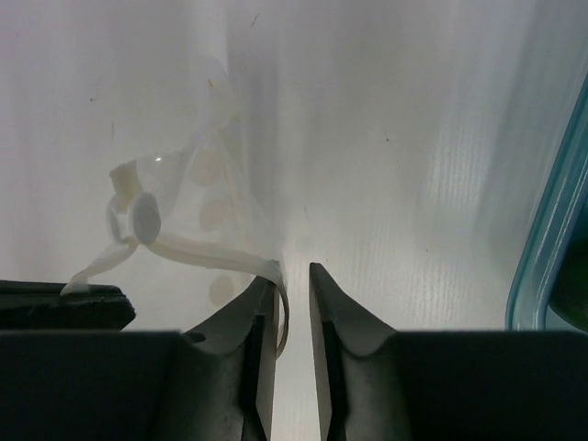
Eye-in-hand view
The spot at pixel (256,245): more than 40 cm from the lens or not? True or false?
false
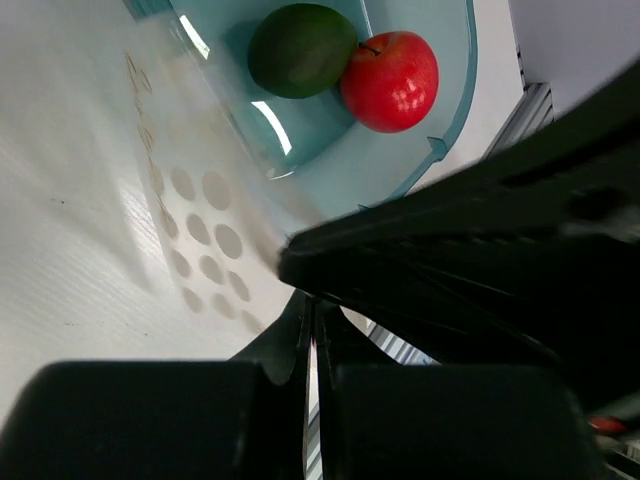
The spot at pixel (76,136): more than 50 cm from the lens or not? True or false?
false
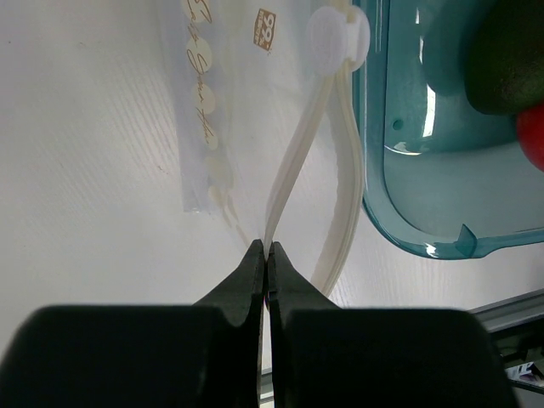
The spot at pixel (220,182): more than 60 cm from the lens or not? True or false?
false
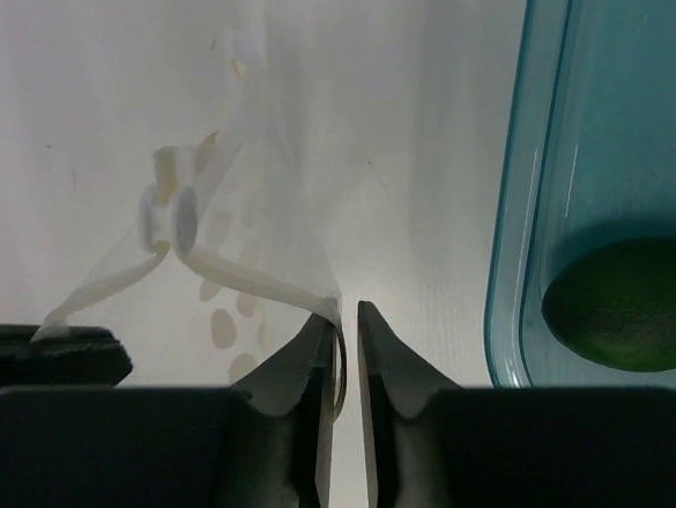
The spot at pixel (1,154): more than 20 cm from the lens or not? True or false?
true
